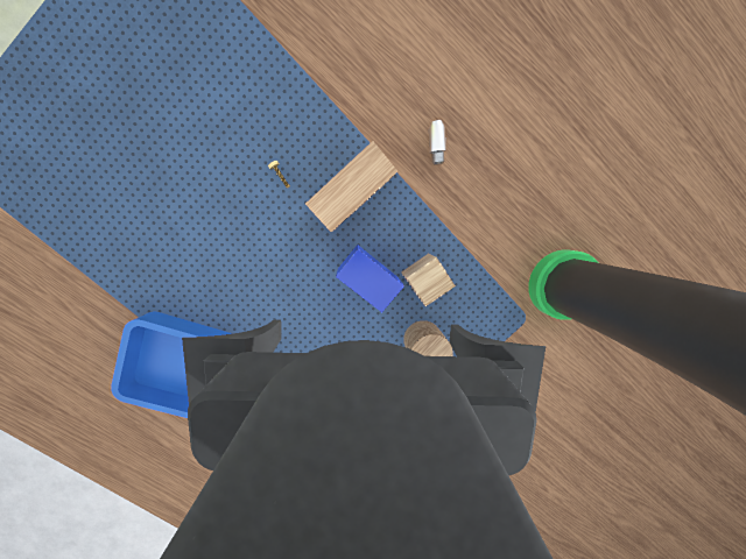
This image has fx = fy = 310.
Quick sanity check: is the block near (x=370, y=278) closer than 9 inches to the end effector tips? Yes.
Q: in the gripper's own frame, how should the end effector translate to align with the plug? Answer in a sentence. Aligning the claw with the plug in the gripper frame takes 3 inches to the right and 6 inches up.
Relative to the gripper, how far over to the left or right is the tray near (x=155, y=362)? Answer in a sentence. The sideways correction needed to align the end effector with the tray is 11 inches to the left.
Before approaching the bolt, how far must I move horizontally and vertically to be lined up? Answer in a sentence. To center the bolt on the tool axis, the gripper moves 4 inches to the left and 4 inches up.
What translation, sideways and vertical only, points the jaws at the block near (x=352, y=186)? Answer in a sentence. The alignment correction needed for the block near (x=352, y=186) in the gripper frame is 1 inch to the left and 3 inches up.
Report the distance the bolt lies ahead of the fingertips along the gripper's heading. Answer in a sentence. The forward distance from the fingertips along the tool axis to the bolt is 9 inches.
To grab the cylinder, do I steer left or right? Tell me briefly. The cylinder lies to the gripper's right.
